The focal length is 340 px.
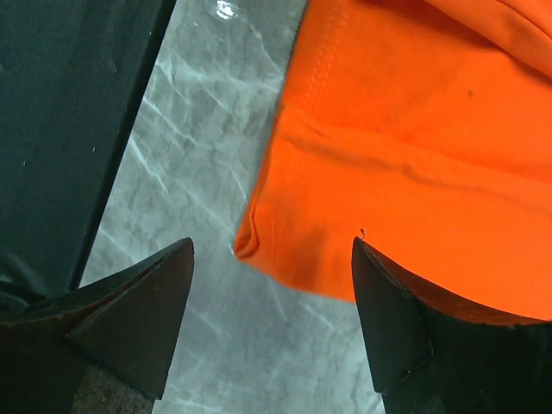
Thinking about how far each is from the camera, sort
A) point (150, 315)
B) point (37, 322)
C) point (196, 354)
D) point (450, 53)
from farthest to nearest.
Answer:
point (196, 354) > point (450, 53) > point (150, 315) > point (37, 322)

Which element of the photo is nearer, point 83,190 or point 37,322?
point 37,322

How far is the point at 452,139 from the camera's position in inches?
6.76

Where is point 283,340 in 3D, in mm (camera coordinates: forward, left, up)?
(208, 0, -83)

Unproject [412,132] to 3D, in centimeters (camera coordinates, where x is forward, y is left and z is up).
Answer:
(17.1, -6.6, 3.7)

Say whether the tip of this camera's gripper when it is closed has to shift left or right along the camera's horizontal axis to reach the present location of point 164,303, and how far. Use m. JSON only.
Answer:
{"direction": "left", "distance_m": 0.035}

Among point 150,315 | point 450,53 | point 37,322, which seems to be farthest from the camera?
point 450,53

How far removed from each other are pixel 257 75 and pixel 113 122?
0.075 metres

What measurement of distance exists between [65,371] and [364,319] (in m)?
0.095

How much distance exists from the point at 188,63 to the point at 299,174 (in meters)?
0.076

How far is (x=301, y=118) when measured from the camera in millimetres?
165

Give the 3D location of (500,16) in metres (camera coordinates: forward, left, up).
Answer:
(0.148, -0.096, 0.083)

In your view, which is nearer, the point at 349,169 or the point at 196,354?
the point at 349,169

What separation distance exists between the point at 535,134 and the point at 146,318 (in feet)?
0.645

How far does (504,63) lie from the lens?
162mm

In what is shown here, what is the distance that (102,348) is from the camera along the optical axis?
77mm

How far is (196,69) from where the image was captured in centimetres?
16.2

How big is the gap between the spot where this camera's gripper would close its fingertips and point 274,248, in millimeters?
29

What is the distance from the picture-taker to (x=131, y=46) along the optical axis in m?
0.156

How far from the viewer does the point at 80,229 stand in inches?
7.18

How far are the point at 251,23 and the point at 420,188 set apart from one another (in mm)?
117

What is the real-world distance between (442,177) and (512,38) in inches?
2.75

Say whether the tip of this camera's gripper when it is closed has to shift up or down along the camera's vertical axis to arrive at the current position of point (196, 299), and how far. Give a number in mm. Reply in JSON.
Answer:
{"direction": "down", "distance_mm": 37}

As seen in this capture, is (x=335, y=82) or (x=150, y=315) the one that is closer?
(x=150, y=315)

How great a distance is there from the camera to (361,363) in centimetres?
21.5

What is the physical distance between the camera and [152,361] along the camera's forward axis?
0.106 metres

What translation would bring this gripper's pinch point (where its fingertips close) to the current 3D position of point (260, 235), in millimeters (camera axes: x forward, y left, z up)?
(23, 6, 3)
